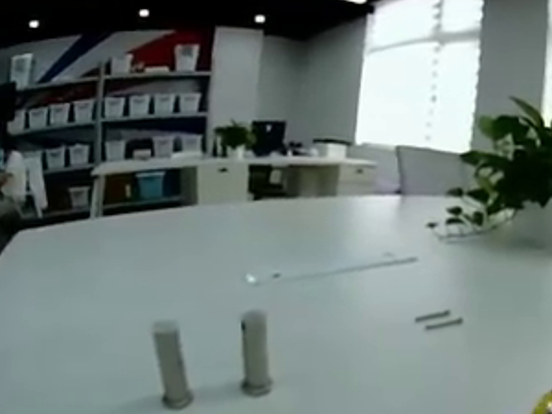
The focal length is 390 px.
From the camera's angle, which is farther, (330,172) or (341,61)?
(341,61)

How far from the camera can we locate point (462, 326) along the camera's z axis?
0.387m

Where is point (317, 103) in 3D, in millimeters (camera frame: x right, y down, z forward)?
(525, -1455, 5335)

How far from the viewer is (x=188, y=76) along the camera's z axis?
16.377 feet

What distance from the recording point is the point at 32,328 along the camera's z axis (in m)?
0.383

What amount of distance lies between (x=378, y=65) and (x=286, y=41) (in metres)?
2.009

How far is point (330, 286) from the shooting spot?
0.503 m

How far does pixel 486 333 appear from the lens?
367 mm

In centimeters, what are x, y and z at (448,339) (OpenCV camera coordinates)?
(17.8, 13.4, 35.9)

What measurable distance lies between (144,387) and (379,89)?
432.4cm

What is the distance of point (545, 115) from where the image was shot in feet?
7.319

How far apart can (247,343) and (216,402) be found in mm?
55

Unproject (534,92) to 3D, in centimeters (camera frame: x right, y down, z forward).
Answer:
(175.5, -93.2, 228.0)

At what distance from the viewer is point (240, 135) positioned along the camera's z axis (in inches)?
133.08

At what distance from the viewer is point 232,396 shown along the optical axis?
0.277 m

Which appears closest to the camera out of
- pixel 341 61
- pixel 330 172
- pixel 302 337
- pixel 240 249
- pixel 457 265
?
pixel 302 337

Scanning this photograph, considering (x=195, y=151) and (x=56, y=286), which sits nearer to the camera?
(x=56, y=286)

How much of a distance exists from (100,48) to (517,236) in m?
5.599

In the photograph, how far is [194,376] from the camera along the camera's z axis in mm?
304

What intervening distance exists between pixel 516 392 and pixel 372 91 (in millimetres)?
4382

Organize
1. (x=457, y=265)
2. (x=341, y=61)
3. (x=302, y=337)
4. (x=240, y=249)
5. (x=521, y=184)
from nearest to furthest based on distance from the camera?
1. (x=302, y=337)
2. (x=457, y=265)
3. (x=240, y=249)
4. (x=521, y=184)
5. (x=341, y=61)

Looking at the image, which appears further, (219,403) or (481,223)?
(481,223)

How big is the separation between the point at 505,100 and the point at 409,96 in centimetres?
126.4
